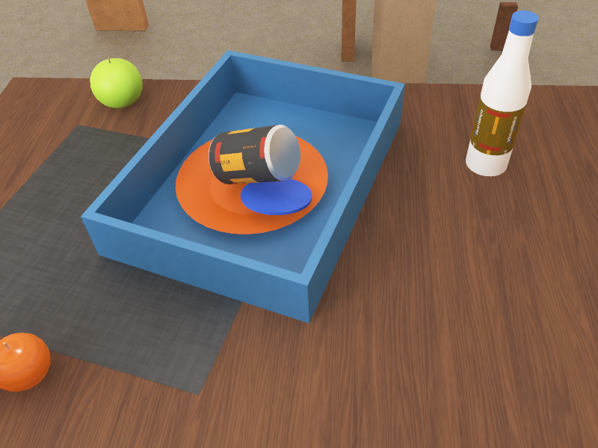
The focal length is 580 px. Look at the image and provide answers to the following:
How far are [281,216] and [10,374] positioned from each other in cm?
36.8

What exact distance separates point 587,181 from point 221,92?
57.3 cm

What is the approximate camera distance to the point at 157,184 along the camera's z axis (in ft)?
2.733

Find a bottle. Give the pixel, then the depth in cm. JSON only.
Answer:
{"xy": [503, 100], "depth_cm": 73.9}

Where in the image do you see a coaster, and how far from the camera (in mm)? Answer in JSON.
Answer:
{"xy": [276, 197], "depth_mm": 782}

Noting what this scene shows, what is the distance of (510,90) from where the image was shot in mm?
730

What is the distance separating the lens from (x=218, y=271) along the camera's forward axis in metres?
0.675

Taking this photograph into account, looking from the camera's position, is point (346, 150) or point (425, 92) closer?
point (346, 150)

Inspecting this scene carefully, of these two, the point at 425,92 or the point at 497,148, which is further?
the point at 425,92

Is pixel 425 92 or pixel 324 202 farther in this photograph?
pixel 425 92

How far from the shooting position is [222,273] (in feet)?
2.216

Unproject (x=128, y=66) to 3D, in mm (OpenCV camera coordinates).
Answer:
(-279, -257, 943)

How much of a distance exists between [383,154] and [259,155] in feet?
0.680

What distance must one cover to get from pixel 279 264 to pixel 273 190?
118 mm

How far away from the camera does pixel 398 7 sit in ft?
5.711

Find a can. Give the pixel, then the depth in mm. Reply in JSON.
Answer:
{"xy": [255, 155], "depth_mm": 742}

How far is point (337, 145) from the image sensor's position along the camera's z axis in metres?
0.890

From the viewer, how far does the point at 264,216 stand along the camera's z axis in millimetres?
782

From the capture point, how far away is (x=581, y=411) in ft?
1.957

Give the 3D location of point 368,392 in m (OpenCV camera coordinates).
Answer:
(0.074, 0.181, 0.620)
